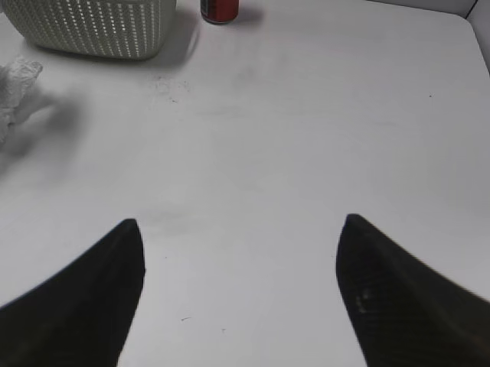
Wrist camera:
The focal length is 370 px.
Lining my fingers up with the wad @ (14, 88) takes a sideways move of 23.4 centimeters left.
Relative to the gripper, the basket @ (92, 30) is on the left.
The approach-axis offset between the TCP and the wad @ (14, 88) is 30.5 centimeters.
